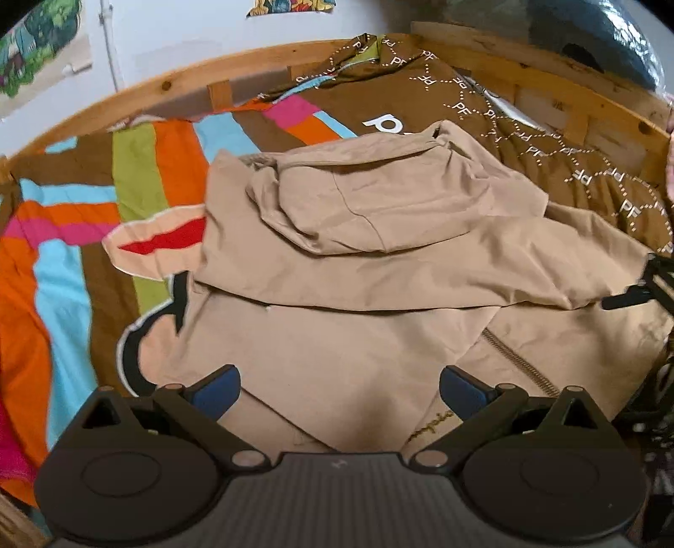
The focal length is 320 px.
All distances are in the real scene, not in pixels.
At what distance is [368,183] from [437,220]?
0.10 meters

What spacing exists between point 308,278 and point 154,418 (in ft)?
0.72

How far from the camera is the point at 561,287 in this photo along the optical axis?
0.828 feet

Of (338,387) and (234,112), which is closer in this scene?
(338,387)

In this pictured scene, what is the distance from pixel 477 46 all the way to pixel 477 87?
12.2cm

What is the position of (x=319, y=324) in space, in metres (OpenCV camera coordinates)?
(-0.017, 0.028, 0.256)

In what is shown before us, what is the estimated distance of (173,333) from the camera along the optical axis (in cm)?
25.7

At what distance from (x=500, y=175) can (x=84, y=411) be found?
1.632 ft

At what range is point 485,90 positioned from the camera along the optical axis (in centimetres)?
53.4

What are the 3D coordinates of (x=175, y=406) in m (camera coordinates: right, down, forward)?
(-0.048, 0.034, 0.078)

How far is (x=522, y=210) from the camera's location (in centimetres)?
34.0

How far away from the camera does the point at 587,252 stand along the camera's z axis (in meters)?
0.30

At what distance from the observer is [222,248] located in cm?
30.5

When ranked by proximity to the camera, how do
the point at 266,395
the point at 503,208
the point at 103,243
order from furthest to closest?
the point at 503,208, the point at 103,243, the point at 266,395

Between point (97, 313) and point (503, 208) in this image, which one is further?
point (503, 208)

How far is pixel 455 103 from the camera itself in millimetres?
503

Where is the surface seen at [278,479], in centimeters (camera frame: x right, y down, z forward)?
(-1.2, 3.7, 5.2)

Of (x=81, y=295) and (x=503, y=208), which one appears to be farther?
(x=503, y=208)

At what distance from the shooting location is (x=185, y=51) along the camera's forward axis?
17.22 inches

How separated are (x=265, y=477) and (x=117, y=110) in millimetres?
637

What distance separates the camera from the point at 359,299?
0.899 ft

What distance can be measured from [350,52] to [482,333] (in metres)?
0.65

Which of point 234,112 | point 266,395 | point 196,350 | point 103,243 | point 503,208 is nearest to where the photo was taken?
point 266,395
